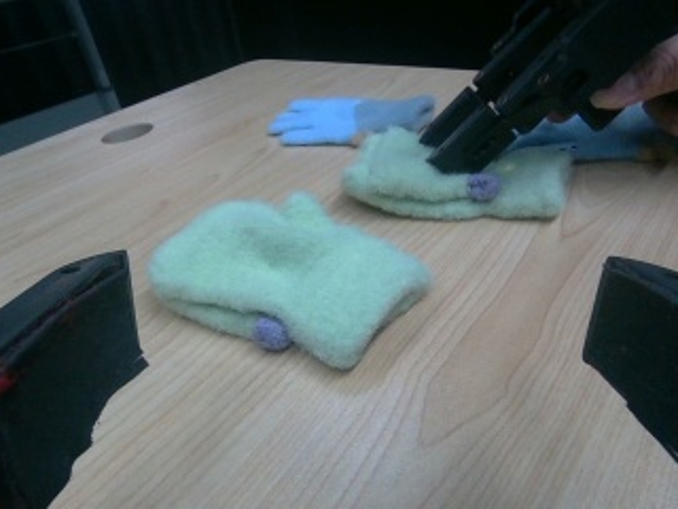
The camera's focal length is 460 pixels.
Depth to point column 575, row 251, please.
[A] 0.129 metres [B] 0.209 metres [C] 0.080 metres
[B]
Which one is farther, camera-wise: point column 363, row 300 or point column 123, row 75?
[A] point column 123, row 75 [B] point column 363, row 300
[A]
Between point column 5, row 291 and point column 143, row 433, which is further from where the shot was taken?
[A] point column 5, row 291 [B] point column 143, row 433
[A]
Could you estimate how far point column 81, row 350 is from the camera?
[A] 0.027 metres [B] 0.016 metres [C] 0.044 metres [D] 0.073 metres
[D]
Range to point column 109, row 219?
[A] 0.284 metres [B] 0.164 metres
[A]
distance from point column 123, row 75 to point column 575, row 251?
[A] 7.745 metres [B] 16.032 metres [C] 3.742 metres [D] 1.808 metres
[D]
